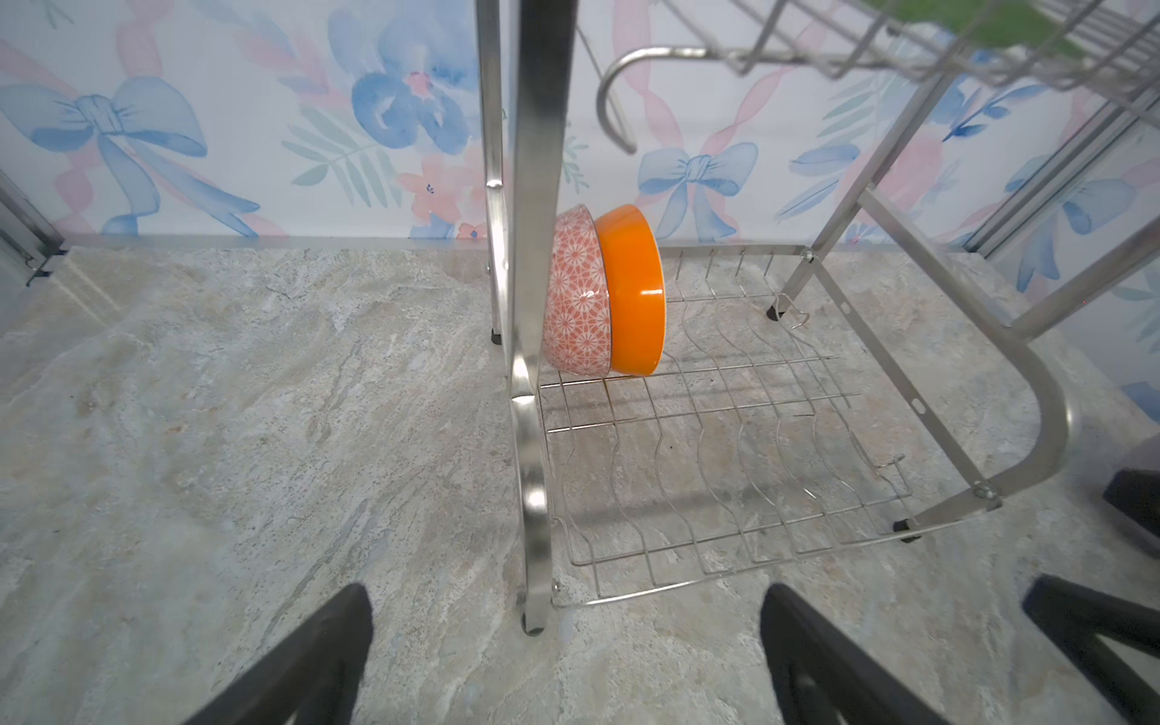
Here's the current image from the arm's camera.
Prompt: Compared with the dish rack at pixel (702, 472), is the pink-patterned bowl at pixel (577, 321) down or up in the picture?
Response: Up

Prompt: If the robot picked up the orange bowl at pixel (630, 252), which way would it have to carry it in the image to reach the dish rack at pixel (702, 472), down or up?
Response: Down

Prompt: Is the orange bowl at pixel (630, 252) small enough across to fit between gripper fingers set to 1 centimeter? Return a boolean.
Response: False

